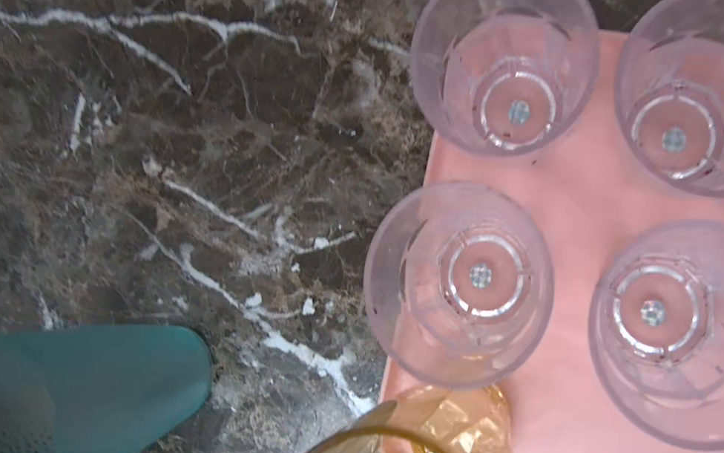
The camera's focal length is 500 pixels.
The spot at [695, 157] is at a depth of 24.8 cm.
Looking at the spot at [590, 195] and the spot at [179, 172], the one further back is the spot at [179, 172].
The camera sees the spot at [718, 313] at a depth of 23.7 cm.
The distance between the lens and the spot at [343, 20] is 34.2 cm.
